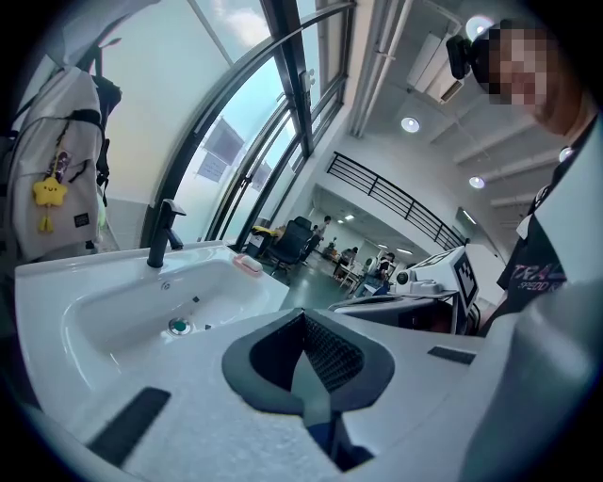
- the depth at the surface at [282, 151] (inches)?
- 81.9 inches
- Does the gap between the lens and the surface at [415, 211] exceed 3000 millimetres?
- Yes
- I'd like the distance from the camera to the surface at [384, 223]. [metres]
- 4.115 metres
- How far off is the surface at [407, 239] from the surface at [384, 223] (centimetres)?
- 101.1 centimetres
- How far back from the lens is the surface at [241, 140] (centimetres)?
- 126.1 centimetres
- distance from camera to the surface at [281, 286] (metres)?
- 0.588 metres
